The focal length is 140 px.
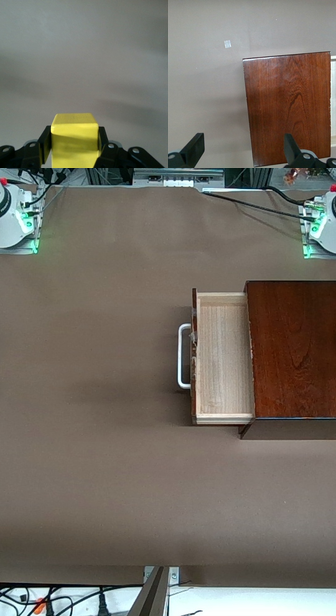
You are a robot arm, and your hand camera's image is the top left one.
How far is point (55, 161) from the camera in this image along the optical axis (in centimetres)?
13.7

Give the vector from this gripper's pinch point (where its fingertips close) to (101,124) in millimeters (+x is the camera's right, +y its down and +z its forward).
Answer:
(69, 80, 300)

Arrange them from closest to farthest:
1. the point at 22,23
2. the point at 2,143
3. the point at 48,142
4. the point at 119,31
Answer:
the point at 48,142 < the point at 119,31 < the point at 22,23 < the point at 2,143

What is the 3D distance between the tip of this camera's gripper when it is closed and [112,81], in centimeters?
28.7

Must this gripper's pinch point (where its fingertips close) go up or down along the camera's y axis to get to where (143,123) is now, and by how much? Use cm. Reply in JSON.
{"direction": "down", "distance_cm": 6.9}

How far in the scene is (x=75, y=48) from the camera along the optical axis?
0.415 metres

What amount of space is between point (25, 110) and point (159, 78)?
45.6cm

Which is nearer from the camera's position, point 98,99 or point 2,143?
point 98,99

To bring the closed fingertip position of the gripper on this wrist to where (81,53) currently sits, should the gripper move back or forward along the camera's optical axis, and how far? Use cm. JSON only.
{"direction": "forward", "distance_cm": 25.2}

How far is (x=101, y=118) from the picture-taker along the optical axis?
45.8 centimetres

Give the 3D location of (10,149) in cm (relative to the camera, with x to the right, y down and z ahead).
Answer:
(-5.9, 5.3, 10.8)

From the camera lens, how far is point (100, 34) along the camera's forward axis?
0.397 m

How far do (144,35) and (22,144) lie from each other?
0.572 m

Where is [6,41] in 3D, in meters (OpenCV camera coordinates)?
(-0.249, -0.136, 0.433)

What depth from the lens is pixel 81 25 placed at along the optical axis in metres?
0.397

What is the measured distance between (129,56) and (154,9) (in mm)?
141

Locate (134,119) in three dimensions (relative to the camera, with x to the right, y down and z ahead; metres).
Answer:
(0.169, 0.119, 0.446)

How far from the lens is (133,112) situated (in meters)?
0.441

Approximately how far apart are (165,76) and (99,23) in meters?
0.252

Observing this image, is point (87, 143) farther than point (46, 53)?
No

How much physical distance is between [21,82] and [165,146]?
53.7 cm

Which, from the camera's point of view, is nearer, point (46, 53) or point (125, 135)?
point (46, 53)

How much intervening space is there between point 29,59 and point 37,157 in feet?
1.295

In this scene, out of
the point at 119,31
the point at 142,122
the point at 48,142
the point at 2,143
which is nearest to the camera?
the point at 48,142

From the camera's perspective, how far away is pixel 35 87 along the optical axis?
459 mm

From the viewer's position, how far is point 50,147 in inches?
5.67

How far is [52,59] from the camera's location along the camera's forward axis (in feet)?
1.412
